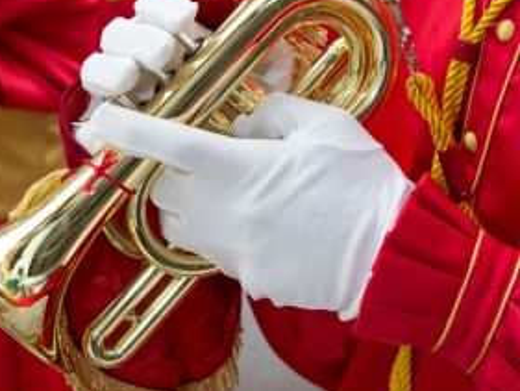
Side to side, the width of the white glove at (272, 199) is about 0.11 m.
